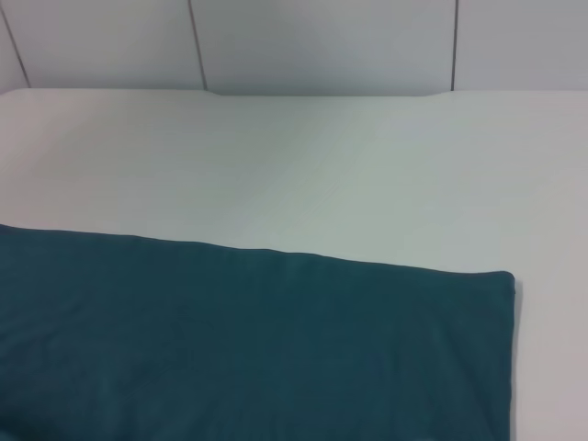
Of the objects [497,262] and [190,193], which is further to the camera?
[190,193]

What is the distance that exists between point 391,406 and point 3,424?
0.252 meters

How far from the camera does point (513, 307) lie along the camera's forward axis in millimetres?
408

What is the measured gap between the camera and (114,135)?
785 millimetres

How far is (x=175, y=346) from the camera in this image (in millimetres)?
410

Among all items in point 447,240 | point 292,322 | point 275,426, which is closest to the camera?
point 275,426

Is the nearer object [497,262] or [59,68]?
[497,262]

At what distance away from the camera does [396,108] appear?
75.8cm

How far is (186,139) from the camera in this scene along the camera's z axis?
2.440ft

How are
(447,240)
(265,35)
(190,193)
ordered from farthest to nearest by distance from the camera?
(265,35)
(190,193)
(447,240)

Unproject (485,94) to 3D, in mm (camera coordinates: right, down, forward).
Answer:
(254, -176, 765)

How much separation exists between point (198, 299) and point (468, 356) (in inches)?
8.33

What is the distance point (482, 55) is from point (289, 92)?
27.4 centimetres

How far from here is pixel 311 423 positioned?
341mm

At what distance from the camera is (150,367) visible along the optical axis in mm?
395

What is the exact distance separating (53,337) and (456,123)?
1.683 feet

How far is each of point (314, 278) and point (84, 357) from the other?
0.606 ft

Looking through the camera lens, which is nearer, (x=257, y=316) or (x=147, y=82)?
(x=257, y=316)

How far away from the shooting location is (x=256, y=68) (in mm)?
830

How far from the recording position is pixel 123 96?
3.015ft

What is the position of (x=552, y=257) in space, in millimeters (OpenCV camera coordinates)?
(205, 28, 454)

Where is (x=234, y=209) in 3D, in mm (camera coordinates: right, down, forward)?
(-67, -14, 574)

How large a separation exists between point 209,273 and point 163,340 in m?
0.082
